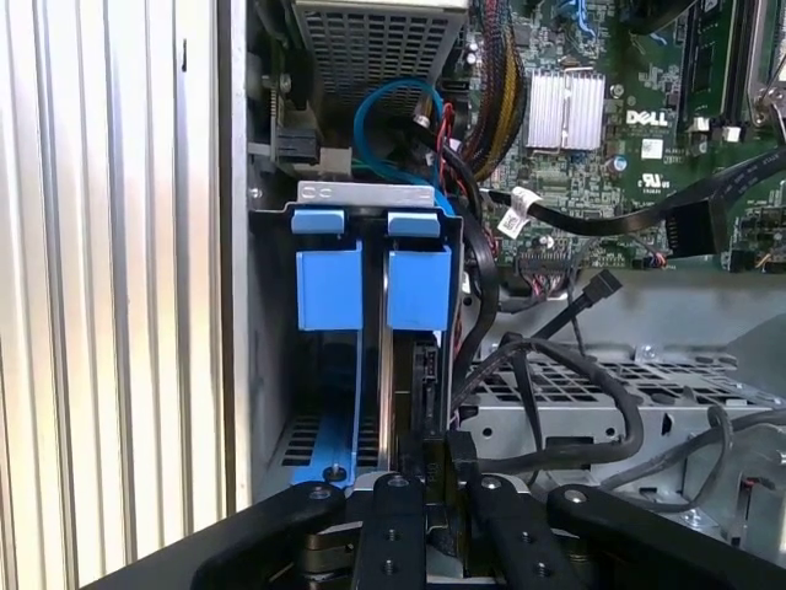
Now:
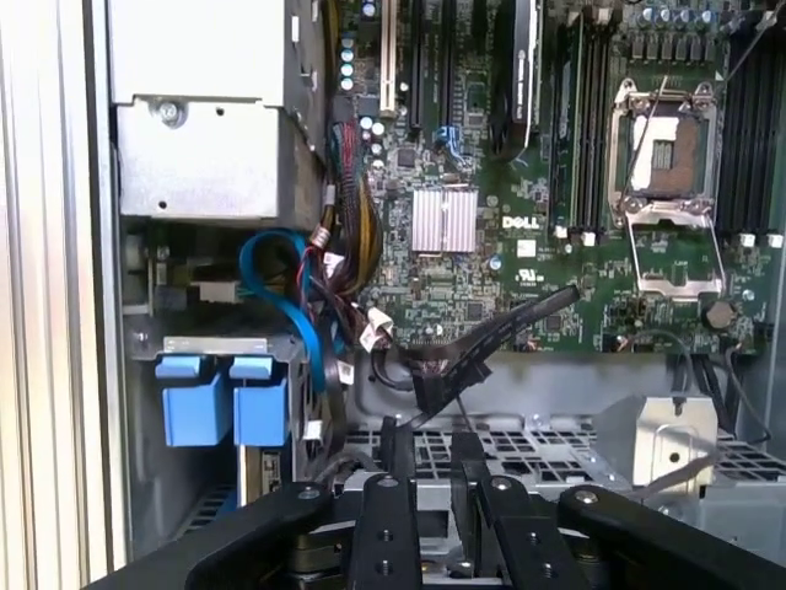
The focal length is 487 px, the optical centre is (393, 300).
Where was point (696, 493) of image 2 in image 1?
out of view
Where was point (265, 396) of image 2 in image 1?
[429, 263]
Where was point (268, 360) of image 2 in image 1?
[434, 216]
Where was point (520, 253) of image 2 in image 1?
[644, 155]
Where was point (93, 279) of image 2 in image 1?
[221, 81]
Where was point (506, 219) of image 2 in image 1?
[631, 113]
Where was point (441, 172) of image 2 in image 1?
[559, 55]
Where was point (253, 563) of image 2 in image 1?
on the gripper
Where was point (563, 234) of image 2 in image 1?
[704, 126]
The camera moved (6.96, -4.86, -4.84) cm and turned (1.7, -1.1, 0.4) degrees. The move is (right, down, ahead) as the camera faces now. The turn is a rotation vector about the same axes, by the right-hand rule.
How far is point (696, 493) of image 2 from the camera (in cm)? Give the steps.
Match in image 1: out of view, so can't triangulate
Depth ≈ 28.2 cm
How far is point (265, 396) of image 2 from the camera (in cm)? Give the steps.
Match in image 1: (429, 263)
Lens distortion: small
With the camera's turn undone = (429, 263) rotated by (-1.7, 1.1, -0.4) degrees = (438, 277)
Shift in x = 438 - 265 = 173 px
Pixels from centre = 438 - 393 = 45 px
Depth = (focal length · move right - pixels from centre · move ahead) / shift = (487 · 6.96 - 45 · (-4.84)) / 173 = (3389.52 - (-217.8)) / 173 = 3607.32 / 173 = 20.9 cm
